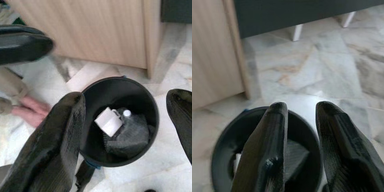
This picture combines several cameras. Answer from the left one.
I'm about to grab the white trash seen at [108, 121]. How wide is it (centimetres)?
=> 9.1 cm
